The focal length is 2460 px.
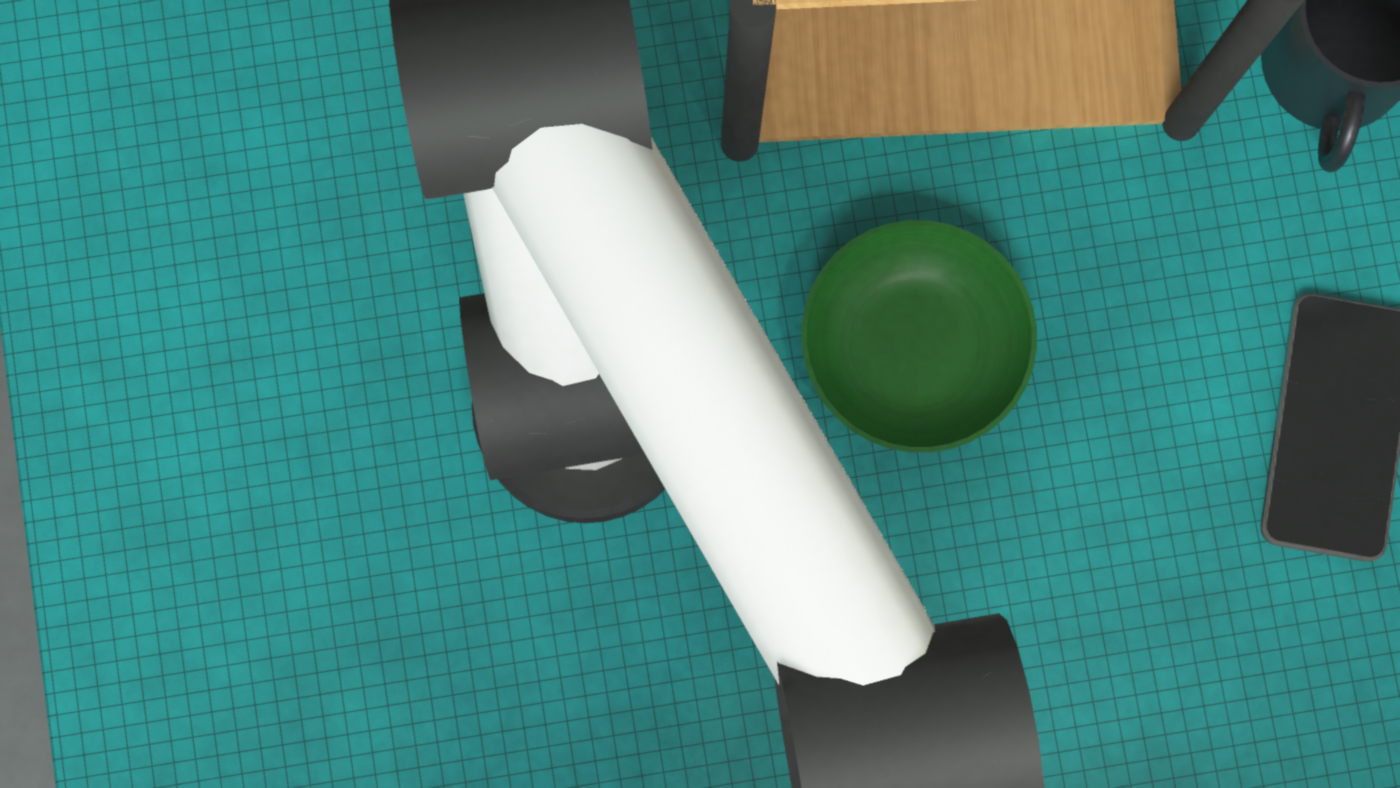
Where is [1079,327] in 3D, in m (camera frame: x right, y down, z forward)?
(0.211, -0.037, 1.370)

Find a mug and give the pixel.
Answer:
(1322, 85)

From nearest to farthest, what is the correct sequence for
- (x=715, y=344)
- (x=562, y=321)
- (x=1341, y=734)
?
(x=715, y=344)
(x=562, y=321)
(x=1341, y=734)

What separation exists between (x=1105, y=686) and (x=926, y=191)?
29.2cm

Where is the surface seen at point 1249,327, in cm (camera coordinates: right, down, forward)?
(30.6, -3.7, 137.1)

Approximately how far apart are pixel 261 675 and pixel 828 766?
0.431m

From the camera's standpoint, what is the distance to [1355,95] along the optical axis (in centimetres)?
131.3

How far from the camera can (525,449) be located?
118.5 centimetres

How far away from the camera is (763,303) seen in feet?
4.496

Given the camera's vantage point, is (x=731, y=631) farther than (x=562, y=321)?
Yes

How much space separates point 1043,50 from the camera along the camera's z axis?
138.7cm

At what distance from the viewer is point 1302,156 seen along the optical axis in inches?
54.59

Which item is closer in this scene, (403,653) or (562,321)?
(562,321)

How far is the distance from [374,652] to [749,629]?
1.128ft

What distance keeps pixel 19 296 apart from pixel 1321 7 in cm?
75.0

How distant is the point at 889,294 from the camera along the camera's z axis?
1.368m

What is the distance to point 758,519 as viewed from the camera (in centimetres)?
103.4

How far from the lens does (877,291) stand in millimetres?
1367
